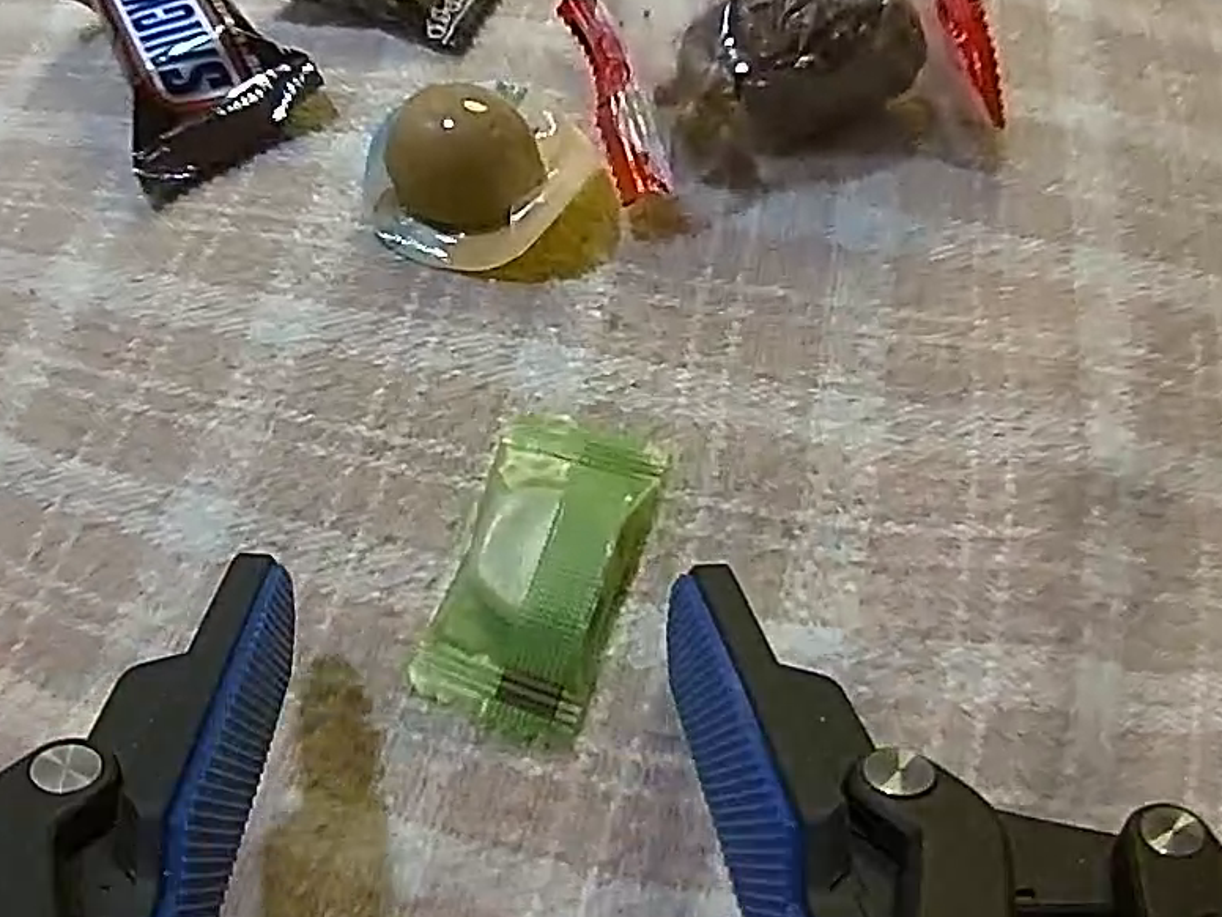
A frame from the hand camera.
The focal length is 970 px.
If a sheet slid horizontally across the camera's lens and covered the round brown sweet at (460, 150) before the small dark packet at (214, 93), which side did it come in from, right or left?
Answer:
Right
If the image were flipped top-to-bottom, would the small dark packet at (214, 93) lie to the left or right of the green sachet at (512, 648)?
Answer:
Left
Suppose the image is mirrored top-to-bottom; is the round brown sweet then positioned lower in it than the green sachet at (512, 648)?
Answer:
Yes
